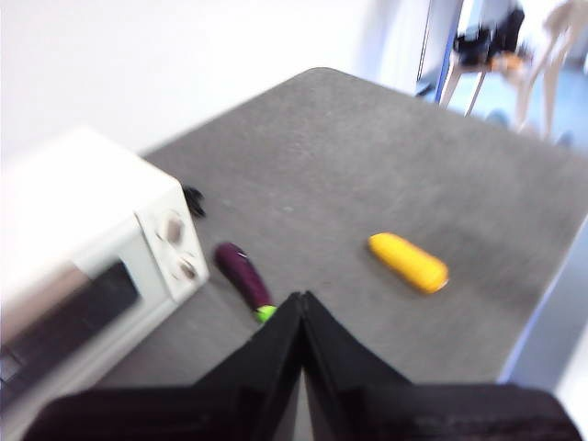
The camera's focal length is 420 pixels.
The distance from the camera to the oven seen at x=83, y=202 is 46.4 cm.
The distance from the camera to point x=291, y=43 is 109.6 cm.
From the viewpoint of this photo, point x=428, y=243 is 68.1 cm away.
The camera's distance to point x=322, y=250 comes out to 67.7 cm.
Point x=463, y=248 sits deeper in the scene than point x=463, y=382, by 15.9 cm.
The camera is separated from point x=294, y=180 by 81.4 cm.
